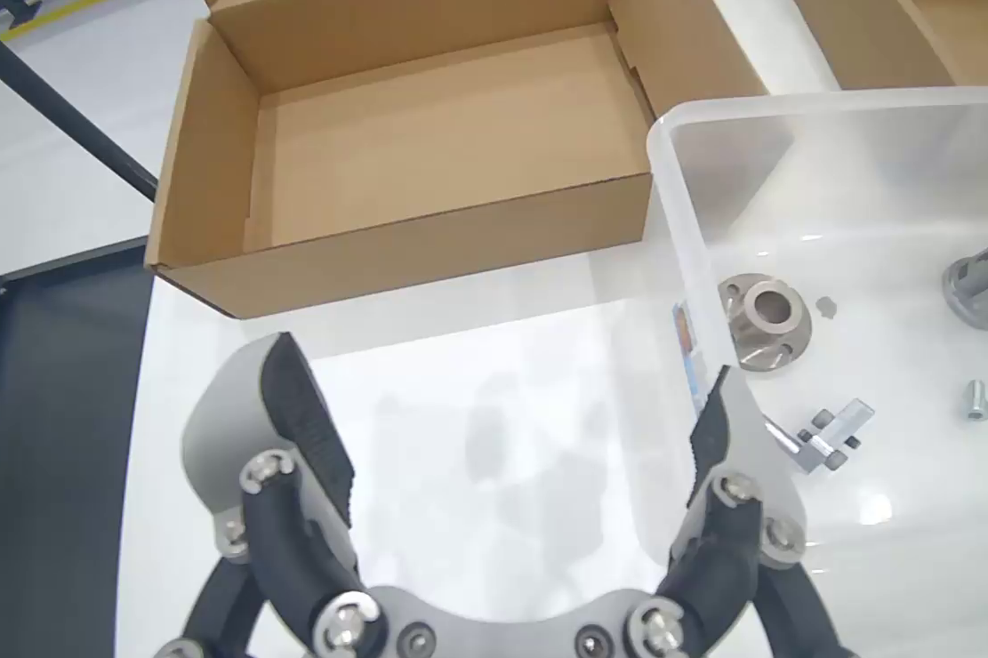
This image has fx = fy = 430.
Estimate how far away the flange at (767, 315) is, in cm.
23.5
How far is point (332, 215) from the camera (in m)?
0.293
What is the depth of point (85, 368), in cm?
52.6
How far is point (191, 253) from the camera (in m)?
0.230
